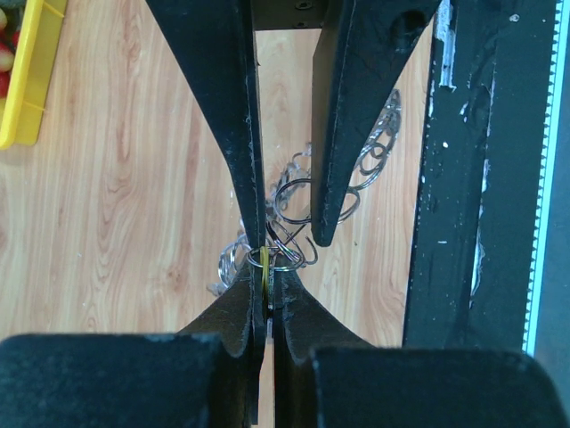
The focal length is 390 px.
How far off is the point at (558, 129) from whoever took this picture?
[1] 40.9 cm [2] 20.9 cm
[1]
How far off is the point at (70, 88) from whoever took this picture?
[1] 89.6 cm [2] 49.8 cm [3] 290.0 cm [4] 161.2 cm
[2]
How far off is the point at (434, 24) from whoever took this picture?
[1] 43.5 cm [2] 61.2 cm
[1]
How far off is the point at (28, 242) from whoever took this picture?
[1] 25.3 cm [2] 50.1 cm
[2]
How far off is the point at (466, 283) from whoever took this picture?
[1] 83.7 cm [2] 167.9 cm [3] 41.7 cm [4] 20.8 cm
[3]
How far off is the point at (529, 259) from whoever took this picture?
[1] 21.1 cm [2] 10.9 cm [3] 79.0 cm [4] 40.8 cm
[4]
